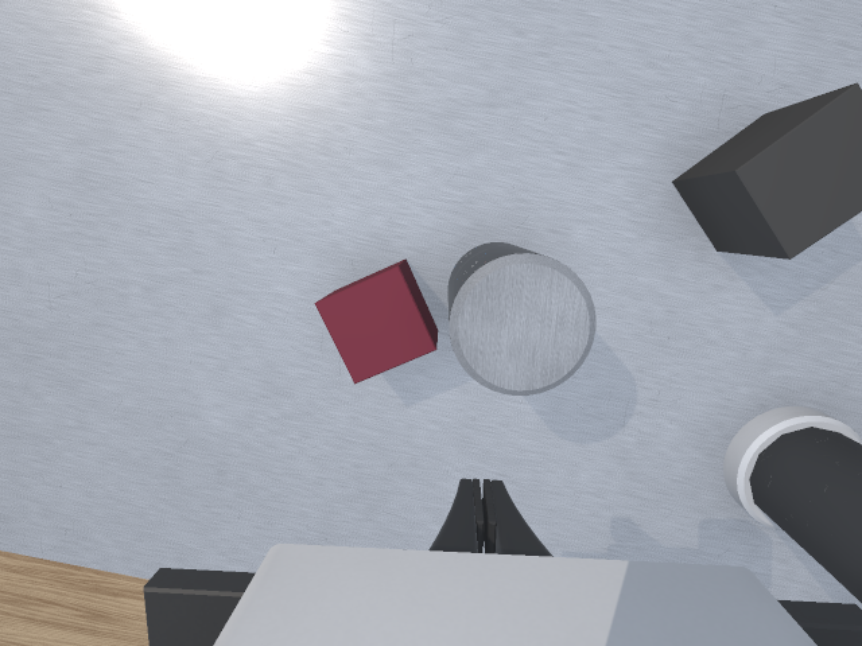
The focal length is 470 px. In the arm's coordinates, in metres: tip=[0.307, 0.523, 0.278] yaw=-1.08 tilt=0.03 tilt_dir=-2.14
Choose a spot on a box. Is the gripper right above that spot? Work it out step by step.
Box: at (781, 178)
Going straight down, the gripper lands at: (459, 332)
Offset right in the picture ≈ 0.159 m
Offset up in the picture ≈ 0.101 m
Picture right, in the arm's axes = (cos(yaw), sin(yaw)) = (cos(-1.08), sin(-1.08)) = (0.471, -0.882)
Picture up, in the arm's axes = (-sin(yaw), cos(yaw)) = (0.882, 0.471)
Move = offset right × picture right + offset up × picture up = 0.159 × (0.471, -0.882) + 0.101 × (0.882, 0.471) = (0.164, -0.093) m
Target = tip + move = (0.307, 0.523) + (0.164, -0.093) = (0.471, 0.430) m
Length of the move = √(0.164² + (-0.093)²) = 0.189 m
Lined up (within 0.02 m)? 0.189 ≥ 0.02, so no
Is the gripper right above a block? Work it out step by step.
Block: at (379, 322)
Going straight down, the gripper lands at: (459, 332)
Offset right in the picture ≈ -0.050 m
Offset up in the picture ≈ 0.017 m
Picture right, in the arm's axes = (cos(yaw), sin(yaw)) = (cos(-1.08), sin(-1.08)) = (0.471, -0.882)
Picture up, in the arm's axes = (-sin(yaw), cos(yaw)) = (0.882, 0.471)
Move = offset right × picture right + offset up × picture up = -0.050 × (0.471, -0.882) + 0.017 × (0.882, 0.471) = (-0.009, 0.052) m
Target = tip + move = (0.307, 0.523) + (-0.009, 0.052) = (0.298, 0.575) m
Length of the move = √((-0.009)² + 0.052²) = 0.053 m
Lined up (within 0.02 m)? 0.053 ≥ 0.02, so no
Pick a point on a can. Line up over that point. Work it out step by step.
Can: at (519, 319)
Going straight down, the gripper lands at: (459, 332)
Offset right in the picture ≈ 0.022 m
Offset up in the picture ≈ 0.035 m
Picture right, in the arm's axes = (cos(yaw), sin(yaw)) = (cos(-1.08), sin(-1.08)) = (0.471, -0.882)
Picture up, in the arm's axes = (-sin(yaw), cos(yaw)) = (0.882, 0.471)
Move = offset right × picture right + offset up × picture up = 0.022 × (0.471, -0.882) + 0.035 × (0.882, 0.471) = (0.041, -0.003) m
Target = tip + move = (0.307, 0.523) + (0.041, -0.003) = (0.348, 0.520) m
Length of the move = √(0.041² + (-0.003)²) = 0.041 m
Lined up already (within 0.02 m)? 0.041 ≥ 0.02, so no
